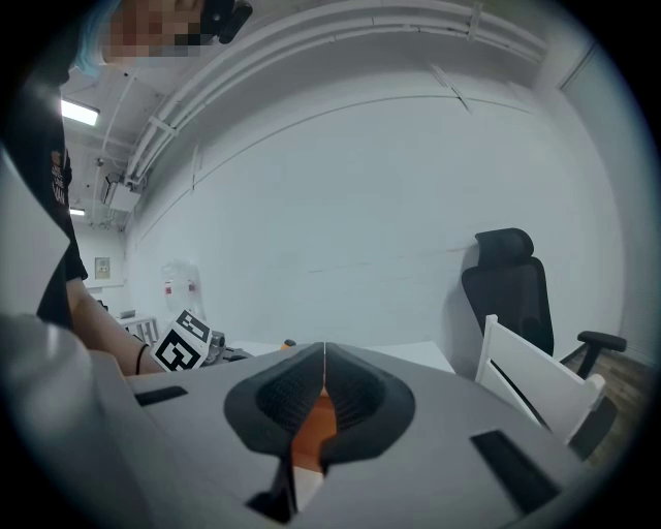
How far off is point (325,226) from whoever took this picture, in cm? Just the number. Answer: 83.6
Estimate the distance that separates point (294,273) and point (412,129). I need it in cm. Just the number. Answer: 112.3
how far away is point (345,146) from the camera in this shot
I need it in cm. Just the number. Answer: 80.5
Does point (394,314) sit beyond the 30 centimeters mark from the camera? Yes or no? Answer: yes
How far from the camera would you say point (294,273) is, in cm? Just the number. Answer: 88.4
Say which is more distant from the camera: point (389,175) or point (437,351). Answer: point (389,175)
